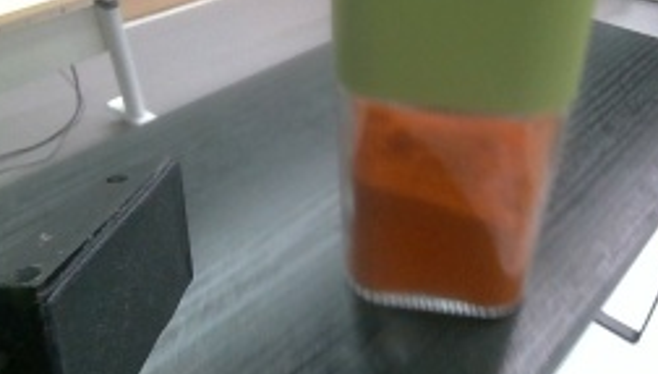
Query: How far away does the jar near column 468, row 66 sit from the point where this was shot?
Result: Somewhere near 4.8 inches.
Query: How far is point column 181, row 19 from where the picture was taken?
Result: Its depth is about 98.8 inches.
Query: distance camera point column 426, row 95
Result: Its depth is about 5.0 inches.
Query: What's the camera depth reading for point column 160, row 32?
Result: 95.3 inches, roughly.
